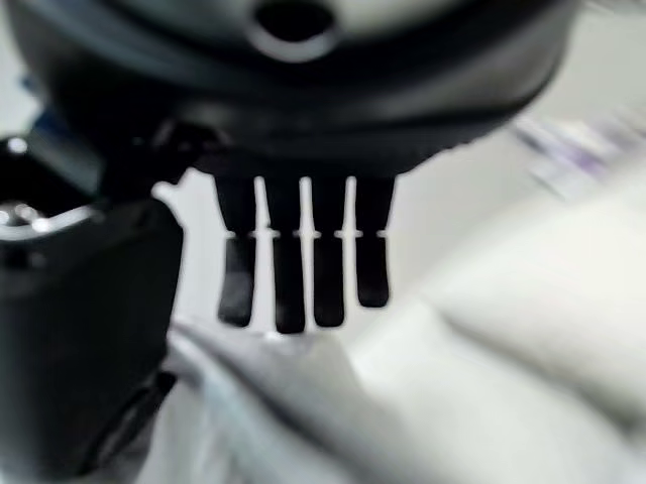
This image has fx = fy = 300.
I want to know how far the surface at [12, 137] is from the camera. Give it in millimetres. 62
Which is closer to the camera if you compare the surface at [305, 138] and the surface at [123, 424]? surface at [305, 138]
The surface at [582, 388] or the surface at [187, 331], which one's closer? surface at [187, 331]
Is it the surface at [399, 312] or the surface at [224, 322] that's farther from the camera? surface at [399, 312]
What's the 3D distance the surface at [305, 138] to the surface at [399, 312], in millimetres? 491
